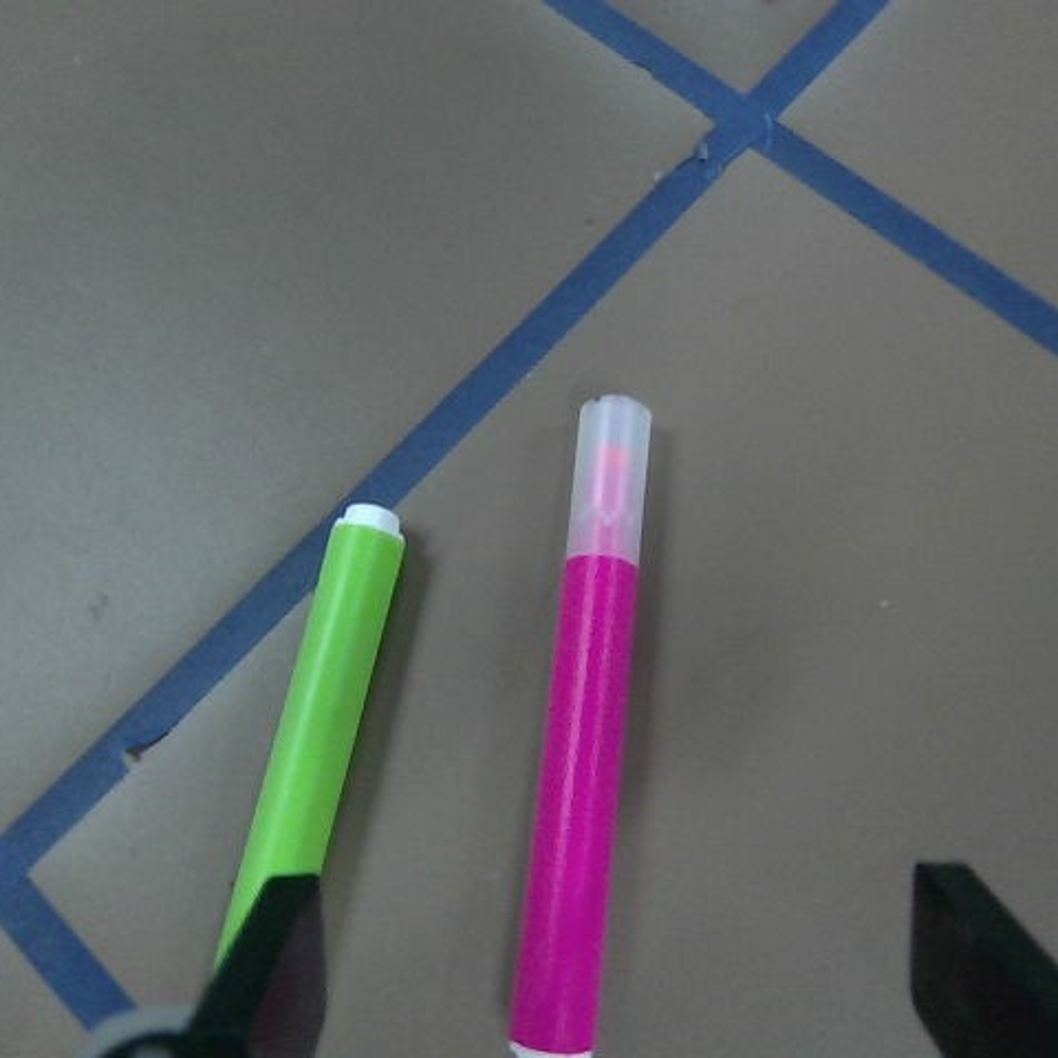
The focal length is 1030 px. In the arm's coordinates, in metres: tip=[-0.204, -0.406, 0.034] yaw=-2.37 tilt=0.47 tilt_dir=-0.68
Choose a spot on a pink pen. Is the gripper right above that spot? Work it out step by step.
Pink pen: pixel (585, 818)
Spot straight below the gripper: (612, 900)
Offset right in the picture: about -0.004 m
Offset up in the picture: about 0.015 m
Picture right, in the arm's axes = (cos(yaw), sin(yaw)) = (cos(-2.37), sin(-2.37)) = (-0.717, -0.697)
Picture up, in the arm's axes = (-sin(yaw), cos(yaw)) = (0.697, -0.717)
Move = offset right * picture right + offset up * picture up = -0.004 * (-0.717, -0.697) + 0.015 * (0.697, -0.717) = (0.013, -0.008) m
New position = tip + move = (-0.204, -0.406) + (0.013, -0.008) = (-0.191, -0.414) m
Distance to move = sqrt(0.013^2 + (-0.008)^2) = 0.015 m
Lined up (within 0.02 m)? 0.015 < 0.02, so yes
